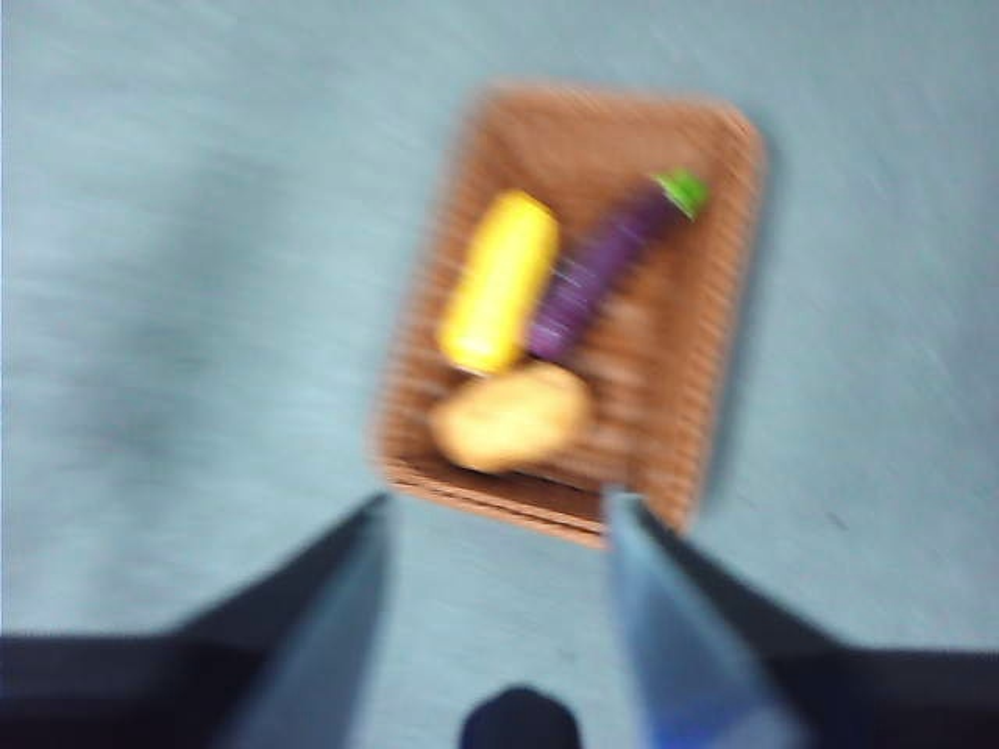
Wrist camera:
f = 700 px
**If you counted objects on each side of the photo's vertical midline, which side's count, left or right, would leave out the eggplant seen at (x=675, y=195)?**
left

**To list the eggplant after the tan potato when naming things across the image from one edge to the other, which edge, left or right, do you begin at?**
left

